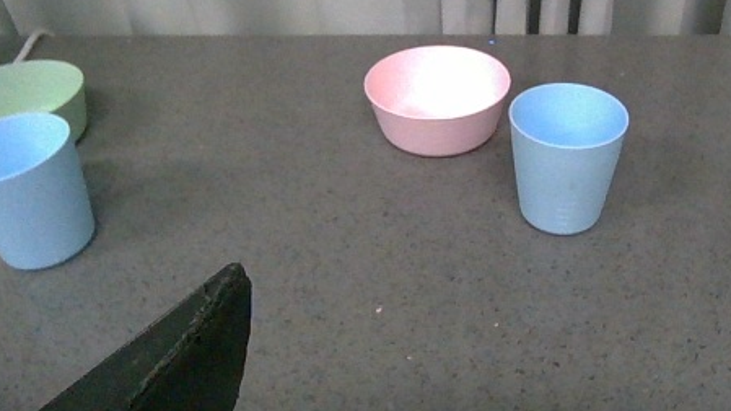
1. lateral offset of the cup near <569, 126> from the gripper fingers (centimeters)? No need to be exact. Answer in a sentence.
Lining my fingers up with the cup near <569, 126> takes a sideways move of 7 cm to the right.
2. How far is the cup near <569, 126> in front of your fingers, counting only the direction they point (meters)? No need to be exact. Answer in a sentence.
The fingertips would come level with the cup near <569, 126> after a forward move of 0.33 m.
